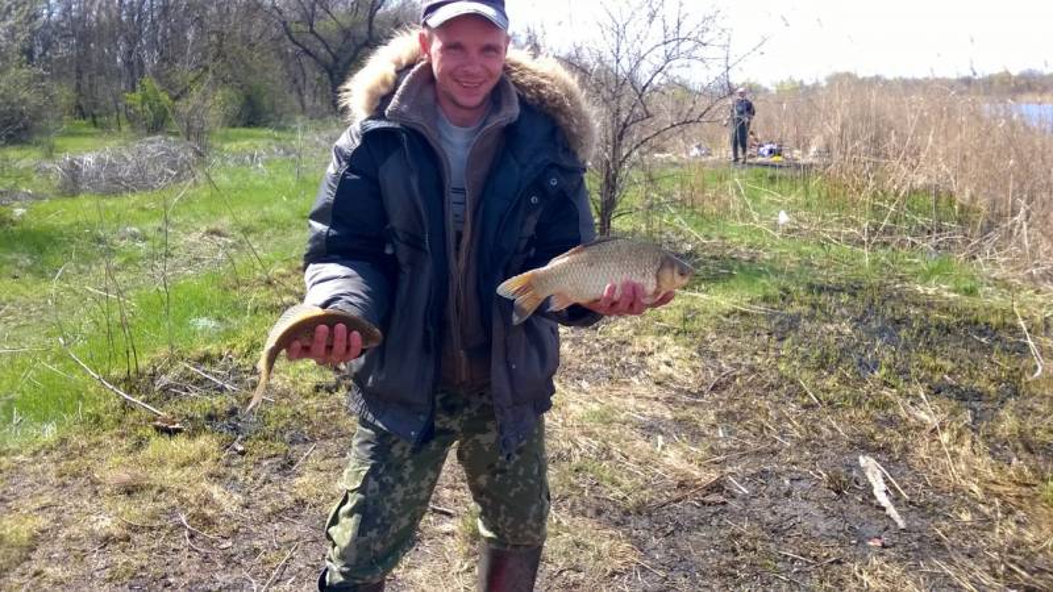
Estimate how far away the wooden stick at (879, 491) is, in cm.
379.7
